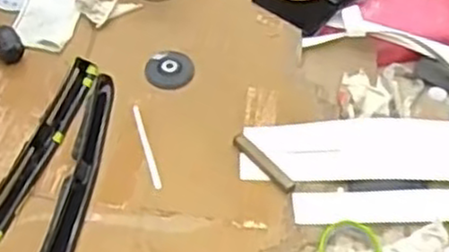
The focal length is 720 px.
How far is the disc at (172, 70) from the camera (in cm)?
135.3
